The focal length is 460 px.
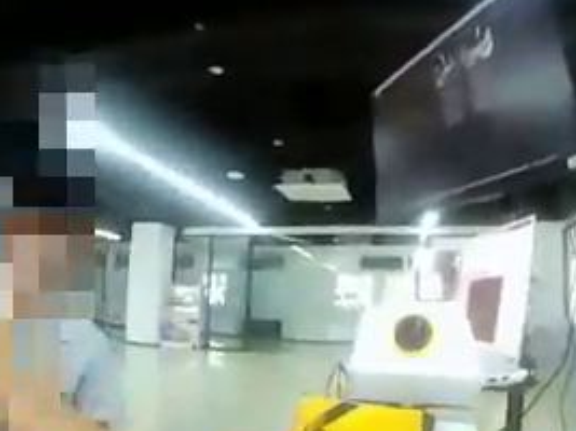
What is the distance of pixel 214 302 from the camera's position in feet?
16.635

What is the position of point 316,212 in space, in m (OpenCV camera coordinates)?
(0.331, -0.036, 5.403)

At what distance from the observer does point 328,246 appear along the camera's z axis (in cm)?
527.3

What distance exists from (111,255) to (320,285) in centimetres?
244.2

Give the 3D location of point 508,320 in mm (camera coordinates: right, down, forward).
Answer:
(348, 165, 651)

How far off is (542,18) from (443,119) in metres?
0.296

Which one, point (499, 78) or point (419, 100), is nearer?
point (499, 78)

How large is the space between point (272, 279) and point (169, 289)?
3.946 ft

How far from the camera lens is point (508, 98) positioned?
0.653m

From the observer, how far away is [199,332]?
4974 mm

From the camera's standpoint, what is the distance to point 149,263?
200.04 inches

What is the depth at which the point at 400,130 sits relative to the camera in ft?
3.211

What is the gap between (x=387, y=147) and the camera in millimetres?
1037

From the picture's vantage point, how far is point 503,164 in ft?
2.176

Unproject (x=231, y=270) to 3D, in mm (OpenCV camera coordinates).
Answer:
(-644, 630, 5182)

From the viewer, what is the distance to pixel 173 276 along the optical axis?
512.5cm

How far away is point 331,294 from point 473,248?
4.336 metres

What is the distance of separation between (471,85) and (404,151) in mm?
248

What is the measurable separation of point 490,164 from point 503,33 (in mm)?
227
